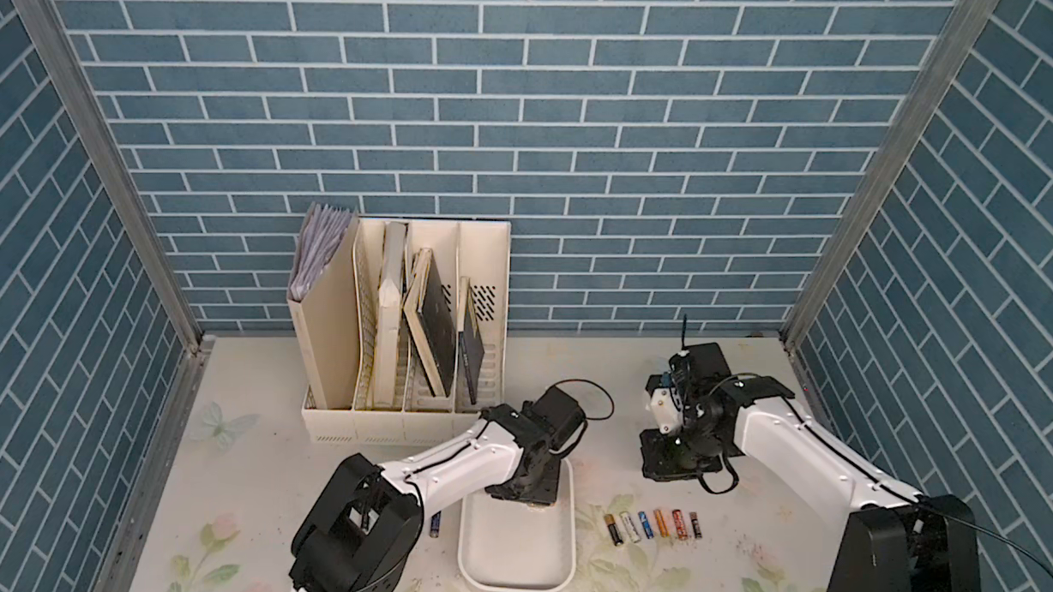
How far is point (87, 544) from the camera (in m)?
0.937
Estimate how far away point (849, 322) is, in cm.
110.1
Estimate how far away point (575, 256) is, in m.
1.131
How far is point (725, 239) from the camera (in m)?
1.110
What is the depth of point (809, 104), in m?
0.924
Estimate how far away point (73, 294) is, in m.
0.904
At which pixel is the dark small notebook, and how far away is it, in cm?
(472, 350), 119.1 cm
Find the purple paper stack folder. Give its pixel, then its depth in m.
(327, 225), 0.969 m
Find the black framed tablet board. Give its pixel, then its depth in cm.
(430, 323), 100.8 cm
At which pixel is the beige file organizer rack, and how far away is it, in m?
(400, 339), 0.989 m
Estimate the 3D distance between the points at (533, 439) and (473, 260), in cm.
45.3
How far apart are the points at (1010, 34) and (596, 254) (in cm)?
59.6
